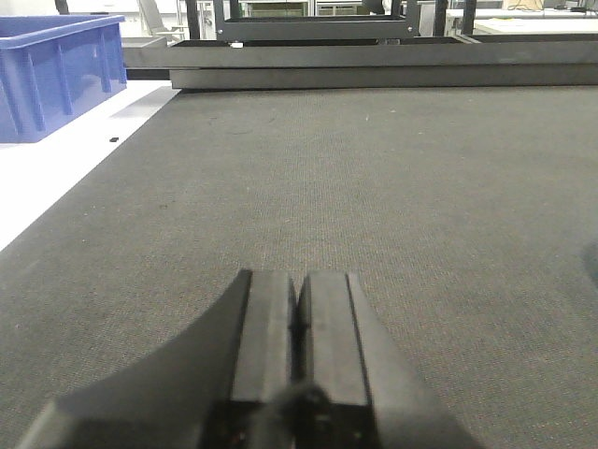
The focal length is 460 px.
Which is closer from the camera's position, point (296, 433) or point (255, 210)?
point (296, 433)

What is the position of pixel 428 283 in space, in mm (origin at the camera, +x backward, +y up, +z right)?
(-348, -60, 105)

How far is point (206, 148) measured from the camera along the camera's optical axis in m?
0.66

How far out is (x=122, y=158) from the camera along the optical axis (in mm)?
639

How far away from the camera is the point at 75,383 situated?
273mm

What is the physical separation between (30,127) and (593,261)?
30.42 inches

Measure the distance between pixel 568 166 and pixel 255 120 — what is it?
0.46 metres

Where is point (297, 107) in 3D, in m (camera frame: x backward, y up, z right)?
(-0.847, 0.178, 0.017)

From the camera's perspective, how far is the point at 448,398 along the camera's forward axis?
0.843 ft

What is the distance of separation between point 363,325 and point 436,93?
90.2 centimetres

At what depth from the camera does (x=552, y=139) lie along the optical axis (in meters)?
0.64

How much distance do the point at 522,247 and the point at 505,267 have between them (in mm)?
40

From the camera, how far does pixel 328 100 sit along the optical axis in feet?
2.90

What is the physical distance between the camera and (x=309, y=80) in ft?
3.16

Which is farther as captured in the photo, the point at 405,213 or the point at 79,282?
the point at 405,213

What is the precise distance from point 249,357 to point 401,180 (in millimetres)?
475

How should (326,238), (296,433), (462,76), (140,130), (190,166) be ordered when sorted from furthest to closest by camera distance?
(462,76), (140,130), (190,166), (326,238), (296,433)

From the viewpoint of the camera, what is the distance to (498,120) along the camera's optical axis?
0.74 m

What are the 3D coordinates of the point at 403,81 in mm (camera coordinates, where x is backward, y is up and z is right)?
(-953, 252, 236)

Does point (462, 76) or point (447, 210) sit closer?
point (447, 210)

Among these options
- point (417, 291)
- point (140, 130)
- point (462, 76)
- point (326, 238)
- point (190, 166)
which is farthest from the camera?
point (462, 76)

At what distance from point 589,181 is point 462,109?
319 mm

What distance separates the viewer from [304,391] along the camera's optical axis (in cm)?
7.2
